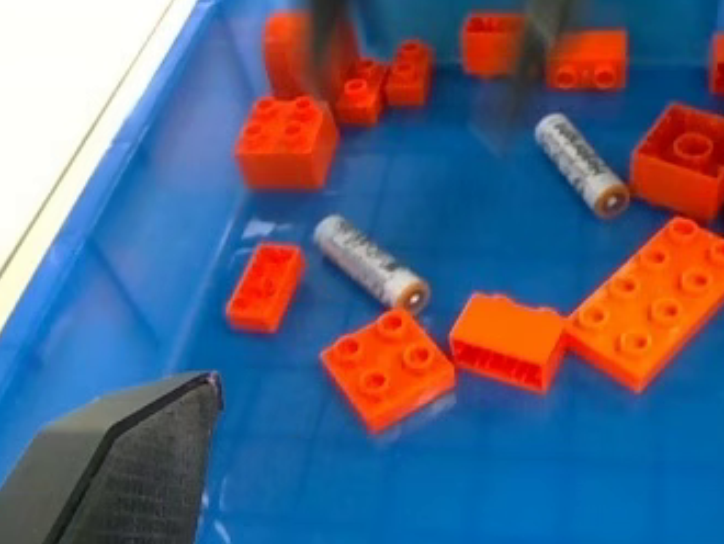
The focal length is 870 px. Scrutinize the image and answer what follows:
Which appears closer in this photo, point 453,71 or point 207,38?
point 207,38

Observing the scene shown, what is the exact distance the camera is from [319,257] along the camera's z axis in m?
0.298

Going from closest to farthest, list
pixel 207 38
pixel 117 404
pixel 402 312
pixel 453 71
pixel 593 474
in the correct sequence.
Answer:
pixel 117 404 < pixel 593 474 < pixel 402 312 < pixel 207 38 < pixel 453 71

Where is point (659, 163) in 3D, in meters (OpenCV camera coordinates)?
(0.094, -0.034, 0.271)

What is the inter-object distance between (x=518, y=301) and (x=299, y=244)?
0.265 ft

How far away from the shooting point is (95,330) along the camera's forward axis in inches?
9.48

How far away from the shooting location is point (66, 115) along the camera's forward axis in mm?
392

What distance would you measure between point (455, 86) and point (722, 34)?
0.345 feet

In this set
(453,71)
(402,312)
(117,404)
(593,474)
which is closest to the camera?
(117,404)

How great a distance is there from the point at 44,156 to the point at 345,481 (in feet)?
0.697

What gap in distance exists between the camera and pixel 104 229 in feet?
0.809

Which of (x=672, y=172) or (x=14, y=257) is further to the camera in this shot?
(x=14, y=257)

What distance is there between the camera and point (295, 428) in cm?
25.2

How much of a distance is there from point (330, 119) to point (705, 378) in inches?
6.57

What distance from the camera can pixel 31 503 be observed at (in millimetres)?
68

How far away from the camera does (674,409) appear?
232 mm

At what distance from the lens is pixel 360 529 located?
22.6 cm

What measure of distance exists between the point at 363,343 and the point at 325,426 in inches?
1.05

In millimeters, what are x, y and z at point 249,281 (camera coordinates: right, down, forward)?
(-36, 4, 283)

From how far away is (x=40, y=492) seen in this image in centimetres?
7.0

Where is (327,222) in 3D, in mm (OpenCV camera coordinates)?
(-11, -16, 292)

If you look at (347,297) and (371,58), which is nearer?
(347,297)

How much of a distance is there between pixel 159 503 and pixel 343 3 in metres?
0.225
